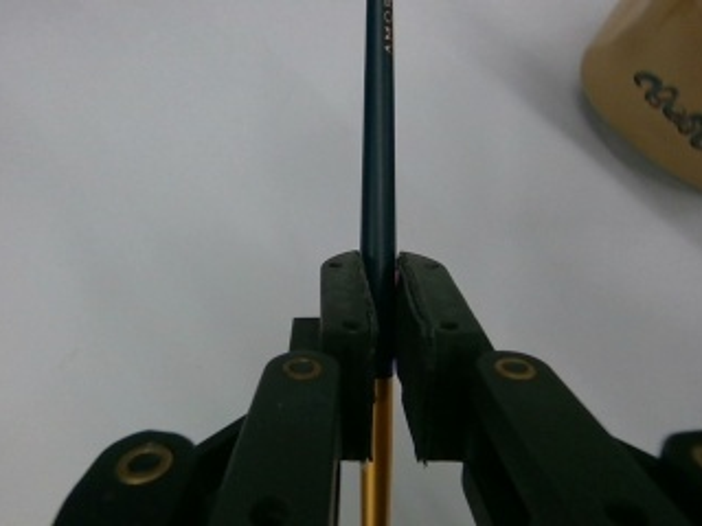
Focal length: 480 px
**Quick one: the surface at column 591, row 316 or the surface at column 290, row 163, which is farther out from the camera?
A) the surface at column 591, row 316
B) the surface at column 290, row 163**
B

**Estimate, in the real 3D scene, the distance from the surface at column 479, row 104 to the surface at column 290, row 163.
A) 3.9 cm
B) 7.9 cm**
B

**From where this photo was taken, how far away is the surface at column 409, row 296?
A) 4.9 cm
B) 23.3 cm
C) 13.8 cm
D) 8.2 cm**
D

